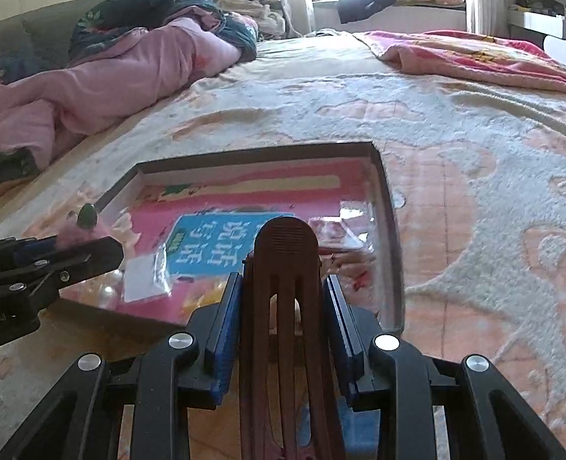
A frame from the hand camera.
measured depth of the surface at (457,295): 0.189 m
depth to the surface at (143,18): 0.960 m
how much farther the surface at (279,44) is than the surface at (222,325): 1.241 m
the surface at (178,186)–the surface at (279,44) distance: 1.292 m
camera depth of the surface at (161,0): 0.963 m
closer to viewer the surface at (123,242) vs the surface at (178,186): the surface at (123,242)
